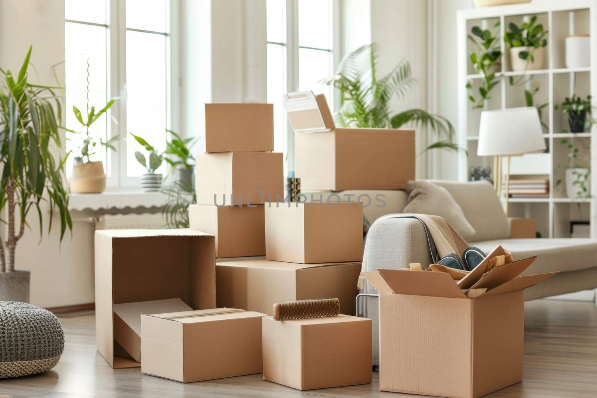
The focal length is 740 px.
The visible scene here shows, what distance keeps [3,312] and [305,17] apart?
3.67m

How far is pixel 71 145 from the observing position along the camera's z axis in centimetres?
431

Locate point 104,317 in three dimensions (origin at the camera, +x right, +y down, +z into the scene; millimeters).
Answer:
(-747, 455, 2846)

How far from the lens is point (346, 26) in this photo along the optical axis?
230 inches

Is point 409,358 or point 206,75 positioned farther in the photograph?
point 206,75

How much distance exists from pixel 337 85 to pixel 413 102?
785mm

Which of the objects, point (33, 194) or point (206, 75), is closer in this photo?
point (33, 194)

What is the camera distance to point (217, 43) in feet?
15.3

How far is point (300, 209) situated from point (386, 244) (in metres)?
0.41

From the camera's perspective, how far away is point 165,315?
2.63 meters

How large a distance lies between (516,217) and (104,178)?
3.06 m

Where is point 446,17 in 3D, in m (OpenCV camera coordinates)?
(1.21, -1.47, 6.01)

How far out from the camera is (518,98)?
5586 mm

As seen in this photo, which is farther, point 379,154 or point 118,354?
point 379,154

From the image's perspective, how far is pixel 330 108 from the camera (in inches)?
225

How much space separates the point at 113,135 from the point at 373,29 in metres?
2.26

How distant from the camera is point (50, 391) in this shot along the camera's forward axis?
2.38 meters

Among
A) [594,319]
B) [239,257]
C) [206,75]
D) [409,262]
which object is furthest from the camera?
[206,75]

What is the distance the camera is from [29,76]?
390cm

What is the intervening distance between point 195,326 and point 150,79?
2.62 m

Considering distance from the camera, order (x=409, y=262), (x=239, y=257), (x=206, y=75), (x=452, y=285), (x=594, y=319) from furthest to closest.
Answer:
(x=206, y=75)
(x=594, y=319)
(x=239, y=257)
(x=409, y=262)
(x=452, y=285)

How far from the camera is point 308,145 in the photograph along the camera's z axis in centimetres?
366

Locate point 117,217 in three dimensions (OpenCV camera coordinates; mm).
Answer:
(-1038, 107, 4238)
